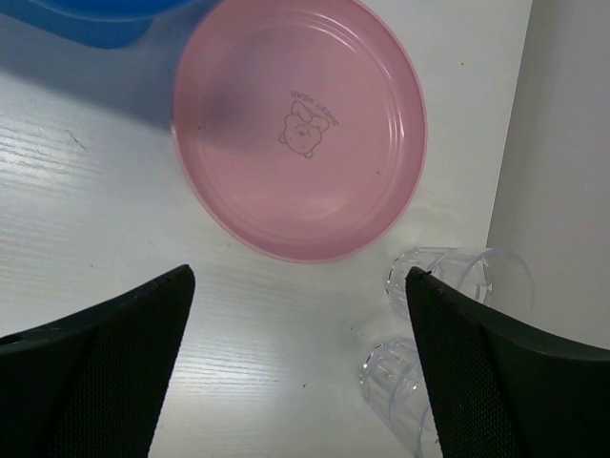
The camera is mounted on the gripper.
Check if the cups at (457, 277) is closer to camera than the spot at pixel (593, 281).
Yes.
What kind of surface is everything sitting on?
A pale, whitish tabletop with a faint wood grain.
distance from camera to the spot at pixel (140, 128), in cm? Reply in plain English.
The spot at pixel (140, 128) is at a depth of 24.3 cm.
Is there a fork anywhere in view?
No, there's no fork in view.
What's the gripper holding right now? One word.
Nothing
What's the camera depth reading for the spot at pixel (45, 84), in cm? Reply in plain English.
Seen from the camera, the spot at pixel (45, 84) lies at a depth of 22.1 cm.
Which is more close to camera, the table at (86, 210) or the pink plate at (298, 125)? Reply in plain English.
In the depth comparison of the table at (86, 210) and the pink plate at (298, 125), the closer one is the table.
